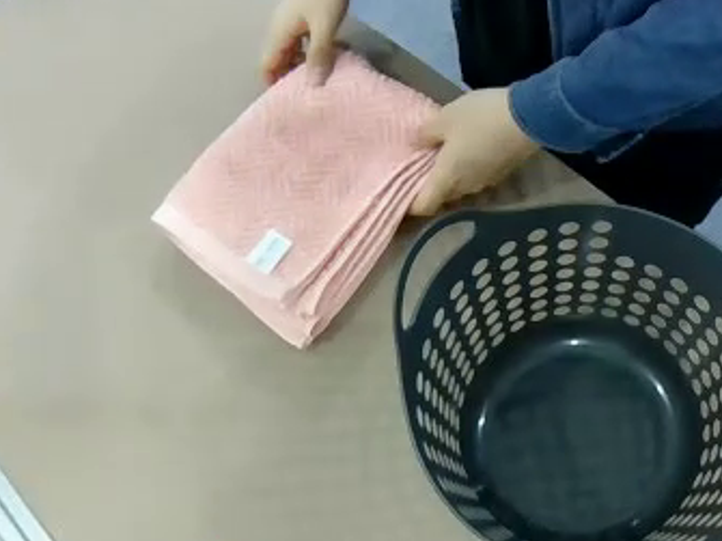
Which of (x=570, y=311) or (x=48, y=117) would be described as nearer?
(x=570, y=311)

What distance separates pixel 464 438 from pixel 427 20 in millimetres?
1539

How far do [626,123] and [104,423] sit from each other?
21.28 inches

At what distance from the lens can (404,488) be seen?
64.4 centimetres

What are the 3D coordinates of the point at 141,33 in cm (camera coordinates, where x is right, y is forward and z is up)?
(-27.3, 91.2, 29.4)

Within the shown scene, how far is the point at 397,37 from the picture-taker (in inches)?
76.73

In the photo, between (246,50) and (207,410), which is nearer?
(207,410)

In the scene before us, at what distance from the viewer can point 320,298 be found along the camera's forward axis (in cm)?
68.2

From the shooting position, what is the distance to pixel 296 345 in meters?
0.708

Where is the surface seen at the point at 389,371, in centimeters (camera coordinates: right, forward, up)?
(2.4, 68.7, -8.9)

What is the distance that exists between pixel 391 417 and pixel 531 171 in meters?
0.271

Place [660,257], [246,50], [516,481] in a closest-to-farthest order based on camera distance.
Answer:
[660,257] → [516,481] → [246,50]

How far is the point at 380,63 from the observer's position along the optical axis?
82.1 centimetres

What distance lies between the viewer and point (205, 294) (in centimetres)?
75.2

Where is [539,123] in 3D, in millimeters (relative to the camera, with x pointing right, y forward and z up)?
(137, 596, 117)

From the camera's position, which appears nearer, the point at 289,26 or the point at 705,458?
the point at 705,458

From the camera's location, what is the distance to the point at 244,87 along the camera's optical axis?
84.4 centimetres

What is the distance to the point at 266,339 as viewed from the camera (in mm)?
721

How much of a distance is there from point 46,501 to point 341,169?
0.427m

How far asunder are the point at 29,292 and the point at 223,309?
236 millimetres

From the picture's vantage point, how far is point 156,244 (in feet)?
2.581

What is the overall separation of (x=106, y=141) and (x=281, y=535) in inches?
19.01

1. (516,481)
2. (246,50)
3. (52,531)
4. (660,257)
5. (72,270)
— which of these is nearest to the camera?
(660,257)
